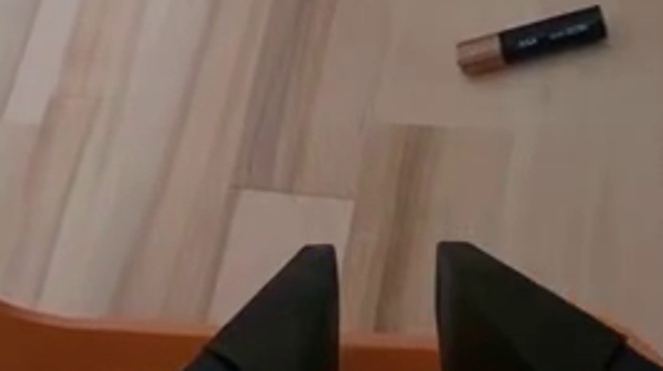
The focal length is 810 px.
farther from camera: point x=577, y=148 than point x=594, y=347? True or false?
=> true
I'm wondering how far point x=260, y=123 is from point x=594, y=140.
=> ~10.8 cm
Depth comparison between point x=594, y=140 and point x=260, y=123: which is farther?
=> point x=260, y=123
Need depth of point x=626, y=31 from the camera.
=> ~23.6 cm
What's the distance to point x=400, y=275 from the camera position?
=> ~24.0 cm
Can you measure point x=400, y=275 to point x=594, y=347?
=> ~16.5 cm
